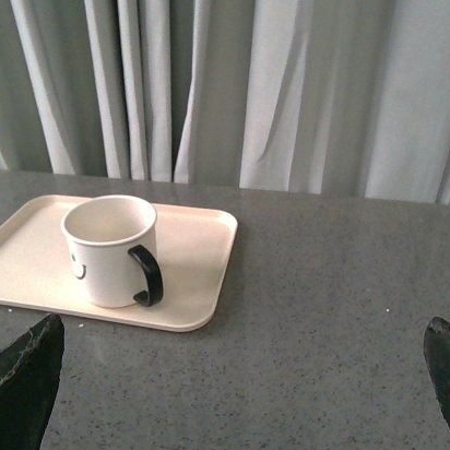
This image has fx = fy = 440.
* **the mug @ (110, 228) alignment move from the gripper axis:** Left by 11.9 cm / down by 17.2 cm.
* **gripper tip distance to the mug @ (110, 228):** 40.4 cm.
